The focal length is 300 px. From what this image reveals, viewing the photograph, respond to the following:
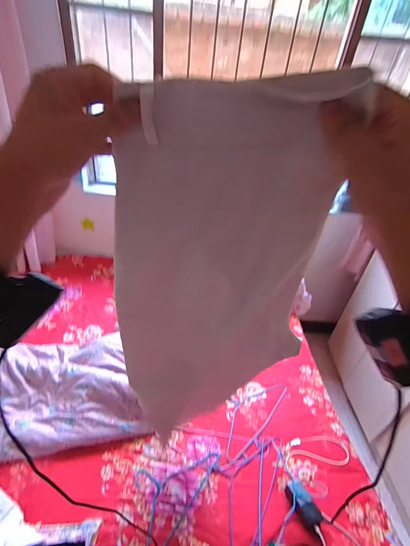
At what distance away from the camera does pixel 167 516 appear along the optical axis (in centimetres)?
78.1

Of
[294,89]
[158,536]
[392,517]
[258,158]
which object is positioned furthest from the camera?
[392,517]

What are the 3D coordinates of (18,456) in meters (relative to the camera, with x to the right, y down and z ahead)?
(-0.603, 0.595, 0.858)

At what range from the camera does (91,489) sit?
32.19 inches

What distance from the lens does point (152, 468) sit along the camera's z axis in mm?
904

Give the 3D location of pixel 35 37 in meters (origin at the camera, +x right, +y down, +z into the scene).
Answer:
(-0.742, -0.991, 1.447)

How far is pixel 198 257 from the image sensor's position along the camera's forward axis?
0.393m

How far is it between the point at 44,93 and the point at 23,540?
0.946 m

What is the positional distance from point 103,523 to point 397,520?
1.463 m

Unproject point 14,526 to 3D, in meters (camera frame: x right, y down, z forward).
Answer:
(-0.491, 0.652, 0.654)

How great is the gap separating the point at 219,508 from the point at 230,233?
0.899m

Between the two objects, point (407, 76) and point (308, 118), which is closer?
point (308, 118)

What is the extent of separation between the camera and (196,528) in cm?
76.7

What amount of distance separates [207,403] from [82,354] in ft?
2.352

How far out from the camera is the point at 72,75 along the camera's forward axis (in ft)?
0.835

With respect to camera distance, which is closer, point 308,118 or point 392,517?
point 308,118

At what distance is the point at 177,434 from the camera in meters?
1.010

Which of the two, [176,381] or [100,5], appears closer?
[176,381]

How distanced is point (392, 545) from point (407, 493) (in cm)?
63.3

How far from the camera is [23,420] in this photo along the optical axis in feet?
3.104

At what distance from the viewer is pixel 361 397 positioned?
1.632 metres

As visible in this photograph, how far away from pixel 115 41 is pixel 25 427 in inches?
70.48

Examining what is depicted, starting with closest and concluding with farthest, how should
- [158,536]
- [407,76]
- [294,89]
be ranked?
[294,89] < [158,536] < [407,76]
